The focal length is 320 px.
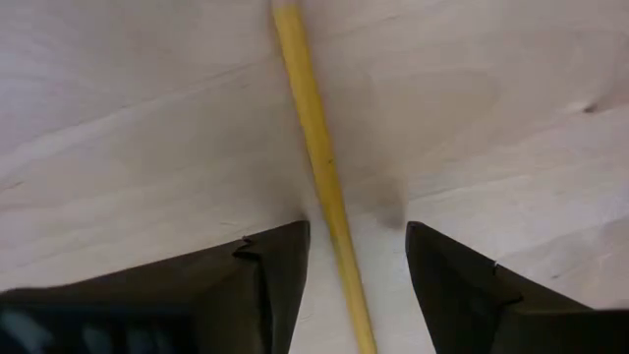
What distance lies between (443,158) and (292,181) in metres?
0.05

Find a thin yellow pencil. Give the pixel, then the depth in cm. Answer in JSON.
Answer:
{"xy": [310, 129], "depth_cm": 8.9}

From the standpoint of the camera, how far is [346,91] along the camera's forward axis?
0.09 m

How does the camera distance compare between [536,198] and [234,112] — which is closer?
[234,112]

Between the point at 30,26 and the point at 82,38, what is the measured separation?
10mm

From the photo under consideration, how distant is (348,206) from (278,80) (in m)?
0.04

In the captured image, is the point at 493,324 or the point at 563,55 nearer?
the point at 493,324

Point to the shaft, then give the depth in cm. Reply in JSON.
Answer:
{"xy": [340, 236], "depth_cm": 10.2}

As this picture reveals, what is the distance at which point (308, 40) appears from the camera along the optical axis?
8.1cm

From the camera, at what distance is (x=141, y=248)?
0.10 metres

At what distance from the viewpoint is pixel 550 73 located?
0.09 metres

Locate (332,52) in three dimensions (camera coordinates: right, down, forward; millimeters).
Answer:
(4, -33, 82)

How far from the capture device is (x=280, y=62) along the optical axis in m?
0.08

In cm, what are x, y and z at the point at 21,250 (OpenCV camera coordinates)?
(-8.5, 2.0, 9.0)

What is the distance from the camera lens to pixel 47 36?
73 millimetres

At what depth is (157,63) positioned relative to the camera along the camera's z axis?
3.06 inches

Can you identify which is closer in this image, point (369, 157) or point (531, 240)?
point (369, 157)

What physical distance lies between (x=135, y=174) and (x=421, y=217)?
87 millimetres

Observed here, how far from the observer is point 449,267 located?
77 millimetres
